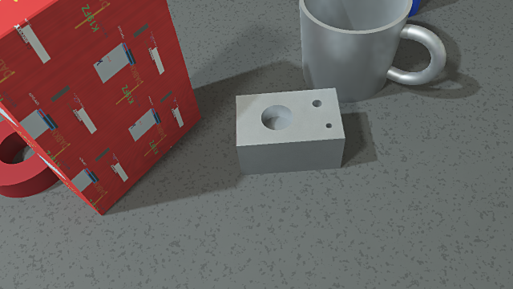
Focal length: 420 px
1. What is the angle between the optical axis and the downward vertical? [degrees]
35°
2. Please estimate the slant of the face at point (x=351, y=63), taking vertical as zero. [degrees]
3°
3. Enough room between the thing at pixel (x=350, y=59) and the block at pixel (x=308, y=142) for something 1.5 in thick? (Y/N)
N
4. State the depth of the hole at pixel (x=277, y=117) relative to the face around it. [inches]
0.5 in
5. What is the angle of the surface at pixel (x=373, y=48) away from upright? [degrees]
3°
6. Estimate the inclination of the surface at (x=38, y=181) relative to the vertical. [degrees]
0°
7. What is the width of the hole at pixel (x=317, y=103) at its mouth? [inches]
0.3 in
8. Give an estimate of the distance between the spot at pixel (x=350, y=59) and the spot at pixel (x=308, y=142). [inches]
2.8 in
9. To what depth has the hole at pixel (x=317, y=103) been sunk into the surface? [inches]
0.3 in
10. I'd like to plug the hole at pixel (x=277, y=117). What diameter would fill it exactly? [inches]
0.9 in
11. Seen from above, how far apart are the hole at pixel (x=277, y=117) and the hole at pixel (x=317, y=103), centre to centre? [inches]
1.2 in
